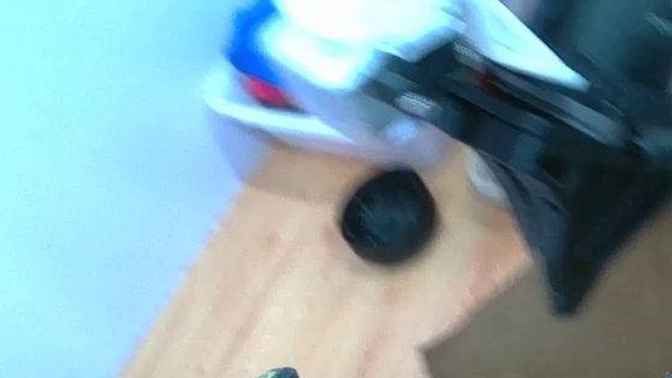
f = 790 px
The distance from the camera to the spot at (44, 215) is 29.5 inches.
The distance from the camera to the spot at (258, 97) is 32.9 inches.
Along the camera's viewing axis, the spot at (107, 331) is 32.0 inches out.
